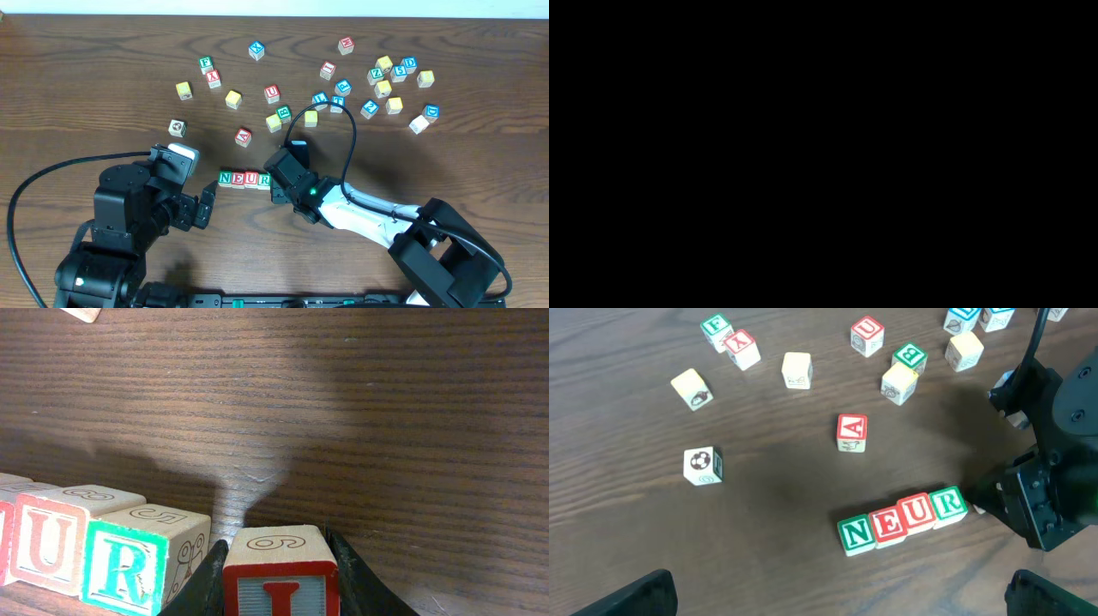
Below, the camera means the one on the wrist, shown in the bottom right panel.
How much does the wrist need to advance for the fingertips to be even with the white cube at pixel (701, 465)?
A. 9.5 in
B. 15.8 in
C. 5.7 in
A
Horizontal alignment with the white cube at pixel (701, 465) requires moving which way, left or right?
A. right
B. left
B
